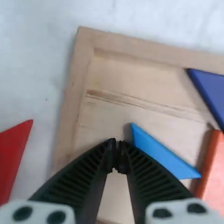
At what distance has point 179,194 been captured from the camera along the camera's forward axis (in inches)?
3.22

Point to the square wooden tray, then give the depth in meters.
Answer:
(79,89), 0.115 meters

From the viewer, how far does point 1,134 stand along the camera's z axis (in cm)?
12.7

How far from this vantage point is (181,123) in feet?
0.37

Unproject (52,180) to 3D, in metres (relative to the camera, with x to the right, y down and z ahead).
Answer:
(-0.026, 0.029, 0.093)

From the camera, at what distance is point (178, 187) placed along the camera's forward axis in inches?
3.35

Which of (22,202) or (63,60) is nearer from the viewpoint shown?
(22,202)

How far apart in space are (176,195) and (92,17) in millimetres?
94

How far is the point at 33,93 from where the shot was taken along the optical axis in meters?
0.12

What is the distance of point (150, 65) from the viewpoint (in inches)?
4.37

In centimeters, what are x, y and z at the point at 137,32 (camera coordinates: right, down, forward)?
(1.4, -4.2, 10.9)

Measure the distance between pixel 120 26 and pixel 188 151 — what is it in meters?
0.08

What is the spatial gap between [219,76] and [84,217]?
90 millimetres

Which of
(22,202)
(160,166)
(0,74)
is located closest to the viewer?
(22,202)

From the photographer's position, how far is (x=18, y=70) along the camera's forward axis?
0.392 feet

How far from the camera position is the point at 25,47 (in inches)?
4.61

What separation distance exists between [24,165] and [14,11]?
8.6 cm

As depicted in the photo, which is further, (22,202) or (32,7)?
(32,7)
